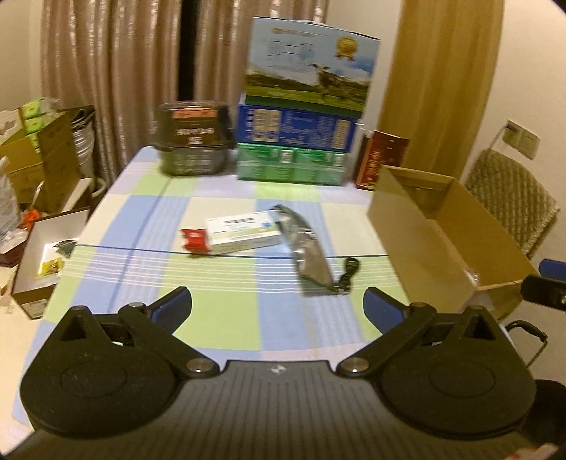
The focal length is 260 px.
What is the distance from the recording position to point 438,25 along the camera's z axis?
0.558 meters

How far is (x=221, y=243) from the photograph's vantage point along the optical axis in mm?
427

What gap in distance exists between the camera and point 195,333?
31.6 cm

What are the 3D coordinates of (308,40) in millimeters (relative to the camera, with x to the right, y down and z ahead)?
(62, -377, 443)

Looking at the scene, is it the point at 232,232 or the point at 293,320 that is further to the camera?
the point at 232,232

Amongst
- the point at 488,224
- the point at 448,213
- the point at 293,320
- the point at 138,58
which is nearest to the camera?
the point at 293,320

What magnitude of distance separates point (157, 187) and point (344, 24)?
1097 mm

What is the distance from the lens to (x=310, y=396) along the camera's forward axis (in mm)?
49

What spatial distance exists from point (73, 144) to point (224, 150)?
106.9cm

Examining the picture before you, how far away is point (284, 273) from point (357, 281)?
0.125m

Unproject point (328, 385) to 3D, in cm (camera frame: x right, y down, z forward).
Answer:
(1.2, 3.8, 5.3)

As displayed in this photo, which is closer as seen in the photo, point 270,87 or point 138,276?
point 138,276

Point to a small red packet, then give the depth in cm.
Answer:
(194, 238), 42.5 cm

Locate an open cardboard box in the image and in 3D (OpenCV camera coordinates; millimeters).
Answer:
(449,226), at (422, 5, 552)

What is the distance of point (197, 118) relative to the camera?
1.760ft

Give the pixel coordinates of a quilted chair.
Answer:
(510, 198)

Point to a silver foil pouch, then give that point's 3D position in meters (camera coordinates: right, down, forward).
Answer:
(307, 255), at (0.044, 0.045, 0.390)

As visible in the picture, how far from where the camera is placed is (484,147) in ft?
2.639

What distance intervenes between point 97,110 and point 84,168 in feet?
1.222

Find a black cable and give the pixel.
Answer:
(349, 274)

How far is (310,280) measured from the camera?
15.15 inches

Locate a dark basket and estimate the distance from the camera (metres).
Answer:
(194, 142), 0.561 metres

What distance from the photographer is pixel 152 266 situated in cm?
39.5
